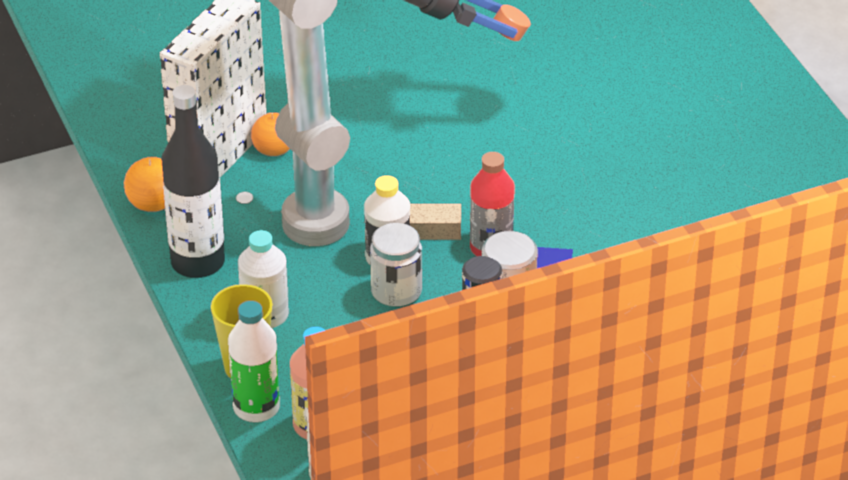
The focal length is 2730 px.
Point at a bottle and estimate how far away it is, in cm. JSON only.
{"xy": [253, 365], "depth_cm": 349.9}
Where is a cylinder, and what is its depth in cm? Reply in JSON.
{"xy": [513, 20], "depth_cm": 383.1}
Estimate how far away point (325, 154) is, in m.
3.715
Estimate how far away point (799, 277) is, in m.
3.181
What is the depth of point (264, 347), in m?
3.489
